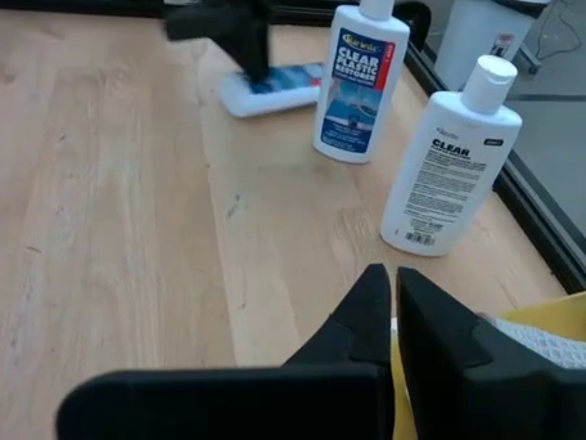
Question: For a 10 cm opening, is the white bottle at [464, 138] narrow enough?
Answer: Yes

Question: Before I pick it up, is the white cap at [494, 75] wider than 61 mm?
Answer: No

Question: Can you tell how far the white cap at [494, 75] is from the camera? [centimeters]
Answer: 26 cm

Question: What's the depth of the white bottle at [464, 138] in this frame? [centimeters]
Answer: 29 cm

